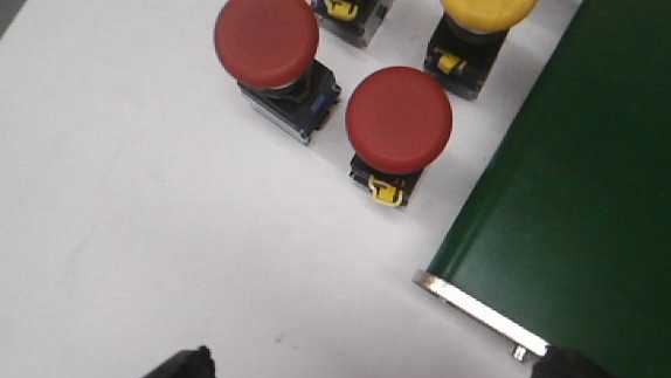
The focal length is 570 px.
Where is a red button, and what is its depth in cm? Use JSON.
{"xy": [265, 40], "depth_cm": 20.8}
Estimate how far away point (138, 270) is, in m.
0.28
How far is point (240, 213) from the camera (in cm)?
27.8
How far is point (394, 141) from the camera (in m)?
0.20
